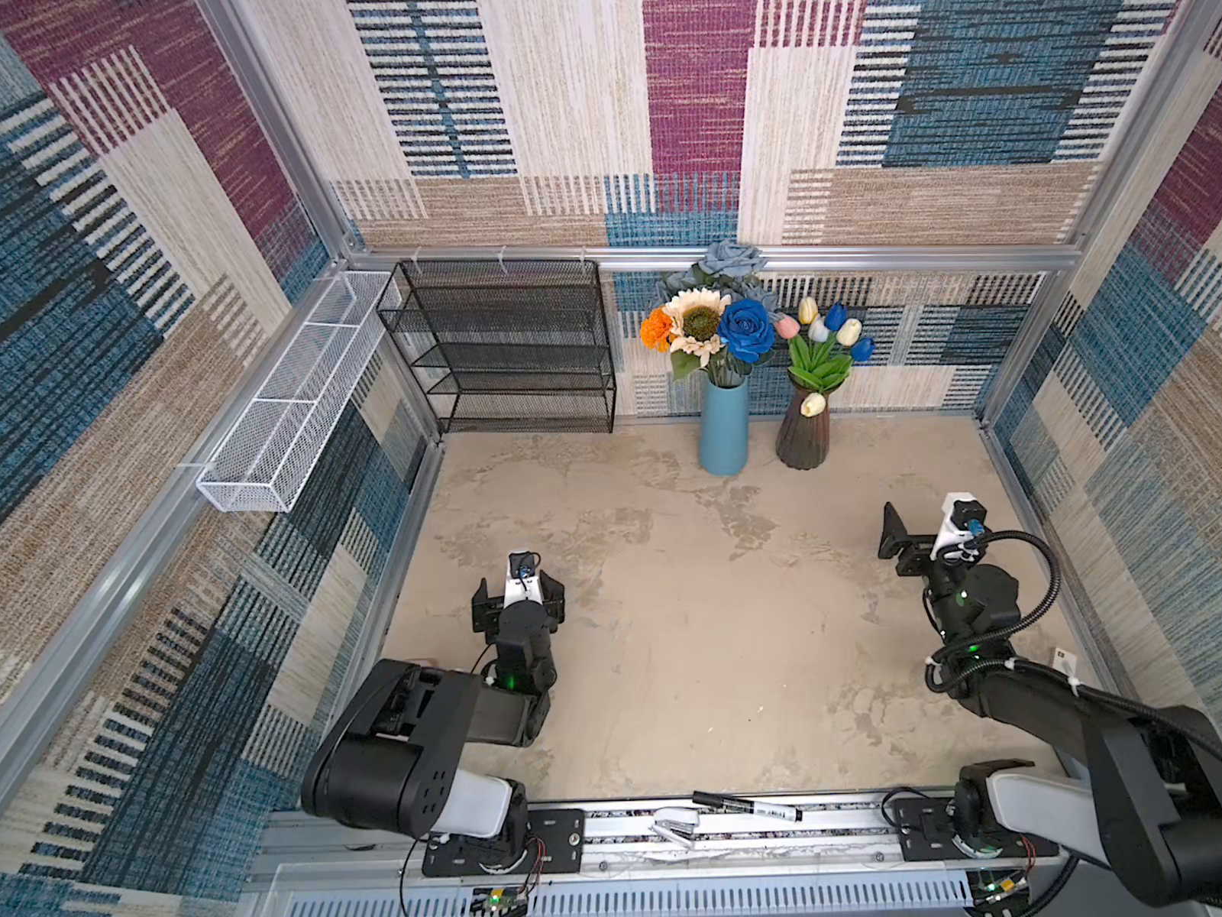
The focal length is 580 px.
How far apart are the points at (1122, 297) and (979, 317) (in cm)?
24.6
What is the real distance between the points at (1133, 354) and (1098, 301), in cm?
12.6
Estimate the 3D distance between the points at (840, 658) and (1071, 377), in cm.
64.5
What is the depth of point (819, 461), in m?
1.139
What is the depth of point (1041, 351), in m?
1.108
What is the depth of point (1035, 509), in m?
1.141
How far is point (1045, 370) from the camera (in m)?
1.104
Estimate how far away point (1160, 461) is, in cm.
82.5
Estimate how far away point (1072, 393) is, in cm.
102.0
